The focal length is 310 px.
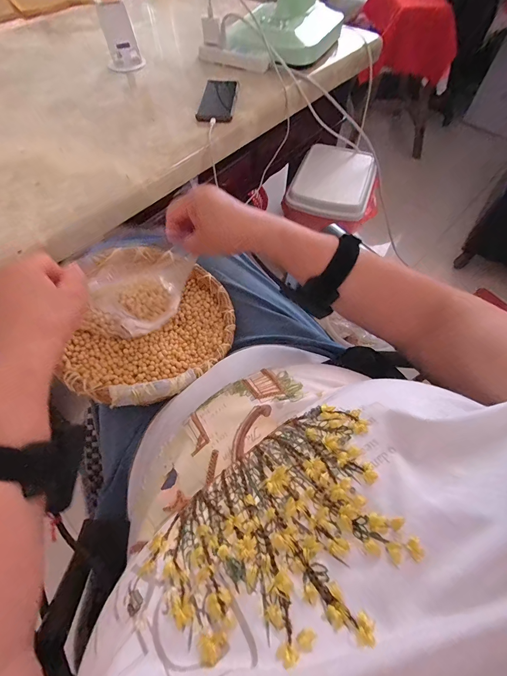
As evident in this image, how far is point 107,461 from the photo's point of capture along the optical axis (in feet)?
1.243

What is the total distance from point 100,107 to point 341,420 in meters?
0.877

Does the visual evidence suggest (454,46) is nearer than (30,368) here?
No

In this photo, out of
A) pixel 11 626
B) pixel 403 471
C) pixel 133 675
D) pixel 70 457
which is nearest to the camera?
pixel 133 675

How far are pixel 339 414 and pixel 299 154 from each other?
1168 mm

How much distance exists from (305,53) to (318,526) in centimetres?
105.6

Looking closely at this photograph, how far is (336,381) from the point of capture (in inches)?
10.26

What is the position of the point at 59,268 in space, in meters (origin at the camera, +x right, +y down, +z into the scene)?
(-0.184, -0.065, 0.290)

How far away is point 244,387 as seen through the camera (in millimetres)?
261

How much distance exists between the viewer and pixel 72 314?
0.859ft

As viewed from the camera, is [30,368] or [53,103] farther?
[53,103]

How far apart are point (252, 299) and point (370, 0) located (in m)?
2.018

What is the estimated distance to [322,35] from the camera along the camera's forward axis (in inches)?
32.66

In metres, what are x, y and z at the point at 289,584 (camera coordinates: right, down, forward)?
(0.015, 0.104, 0.130)

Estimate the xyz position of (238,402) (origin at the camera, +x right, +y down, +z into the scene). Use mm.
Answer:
(-12, 52, 249)

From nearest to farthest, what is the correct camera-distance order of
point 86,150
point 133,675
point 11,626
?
1. point 133,675
2. point 11,626
3. point 86,150

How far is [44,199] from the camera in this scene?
516 millimetres

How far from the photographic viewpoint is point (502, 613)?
10.5cm

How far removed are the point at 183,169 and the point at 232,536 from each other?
62.4 cm

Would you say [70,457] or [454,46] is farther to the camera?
[454,46]

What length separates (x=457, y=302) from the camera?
0.274 meters

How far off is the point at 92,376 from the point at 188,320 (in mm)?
148

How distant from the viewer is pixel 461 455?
0.505ft
